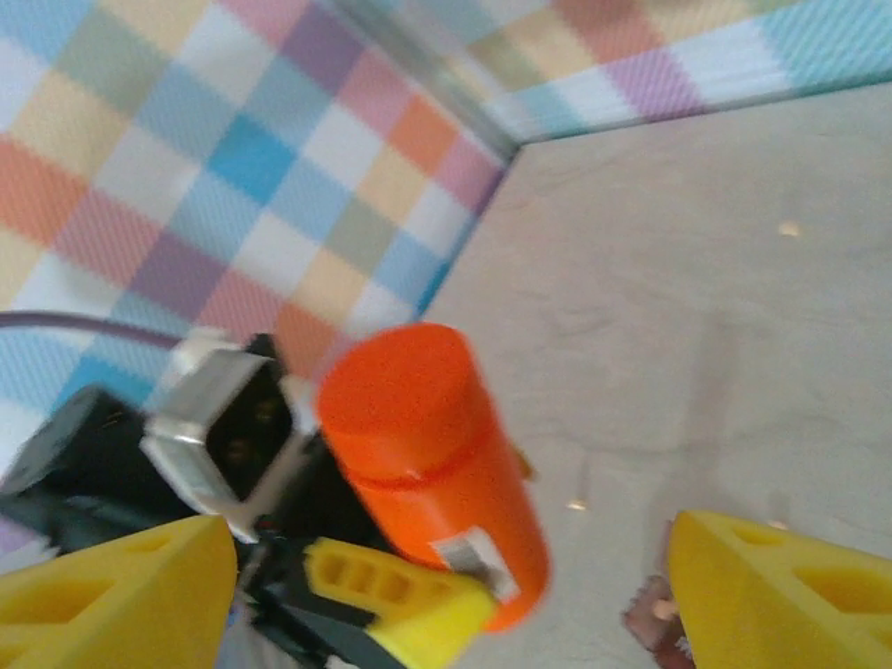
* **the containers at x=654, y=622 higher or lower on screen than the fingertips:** lower
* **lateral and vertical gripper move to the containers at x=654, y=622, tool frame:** 13cm to the right; 23cm down
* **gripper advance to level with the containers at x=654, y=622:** 15cm
